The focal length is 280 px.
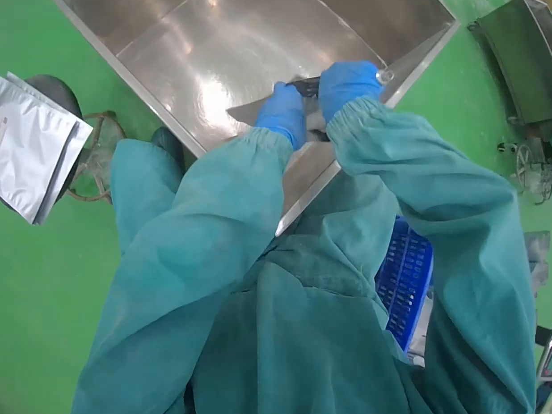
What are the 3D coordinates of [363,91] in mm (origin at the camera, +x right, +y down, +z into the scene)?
(97, -127, 274)

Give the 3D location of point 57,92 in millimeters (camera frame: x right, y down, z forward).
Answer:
(-444, -227, 390)

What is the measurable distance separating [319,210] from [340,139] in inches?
10.65

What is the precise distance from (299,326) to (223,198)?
0.648ft

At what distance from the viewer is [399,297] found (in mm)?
609

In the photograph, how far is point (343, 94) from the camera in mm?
282

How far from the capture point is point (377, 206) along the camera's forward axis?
1.619 feet

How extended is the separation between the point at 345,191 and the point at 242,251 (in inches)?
10.61

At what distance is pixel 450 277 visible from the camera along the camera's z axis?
0.680 feet

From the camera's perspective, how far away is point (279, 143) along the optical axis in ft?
1.028

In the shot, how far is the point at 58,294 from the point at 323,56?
133.6 cm

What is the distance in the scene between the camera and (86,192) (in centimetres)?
79.1

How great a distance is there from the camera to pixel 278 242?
0.544m

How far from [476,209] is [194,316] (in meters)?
0.313

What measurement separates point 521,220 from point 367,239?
4.449 feet

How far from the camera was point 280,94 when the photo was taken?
0.380 meters

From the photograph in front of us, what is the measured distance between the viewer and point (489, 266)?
0.178 metres

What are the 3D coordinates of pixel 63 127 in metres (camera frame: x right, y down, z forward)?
(-0.402, -0.145, 0.388)
